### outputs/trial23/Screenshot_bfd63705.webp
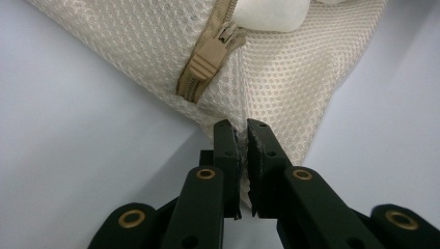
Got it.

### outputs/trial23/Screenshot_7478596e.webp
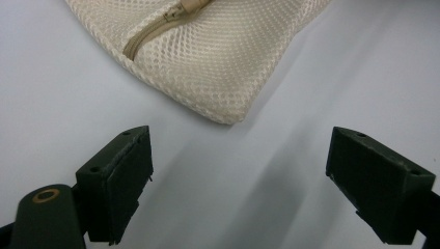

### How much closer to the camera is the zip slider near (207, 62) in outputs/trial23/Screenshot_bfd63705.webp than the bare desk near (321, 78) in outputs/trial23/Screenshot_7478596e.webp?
64 millimetres

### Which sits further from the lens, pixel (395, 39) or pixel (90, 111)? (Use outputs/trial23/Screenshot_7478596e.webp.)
Pixel (395, 39)

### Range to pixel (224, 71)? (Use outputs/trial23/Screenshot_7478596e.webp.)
143 millimetres

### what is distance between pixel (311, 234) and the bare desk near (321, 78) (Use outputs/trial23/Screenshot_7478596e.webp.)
97 millimetres

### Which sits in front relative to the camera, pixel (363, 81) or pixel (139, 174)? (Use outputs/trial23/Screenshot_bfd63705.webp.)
Pixel (139, 174)

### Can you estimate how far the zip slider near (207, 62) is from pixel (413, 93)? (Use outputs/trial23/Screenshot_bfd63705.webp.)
158 millimetres

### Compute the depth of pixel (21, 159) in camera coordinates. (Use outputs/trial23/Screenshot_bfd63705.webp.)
105 millimetres

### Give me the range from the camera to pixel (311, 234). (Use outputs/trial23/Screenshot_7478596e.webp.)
112 millimetres

